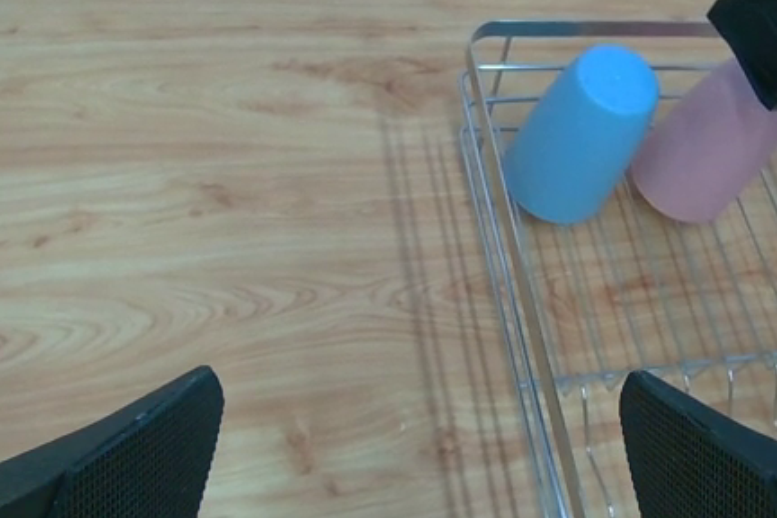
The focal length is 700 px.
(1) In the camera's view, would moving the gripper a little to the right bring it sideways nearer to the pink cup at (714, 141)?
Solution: yes
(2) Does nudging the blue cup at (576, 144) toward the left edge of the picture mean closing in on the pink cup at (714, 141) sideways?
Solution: no
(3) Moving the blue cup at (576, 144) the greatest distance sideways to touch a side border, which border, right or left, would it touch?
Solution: left
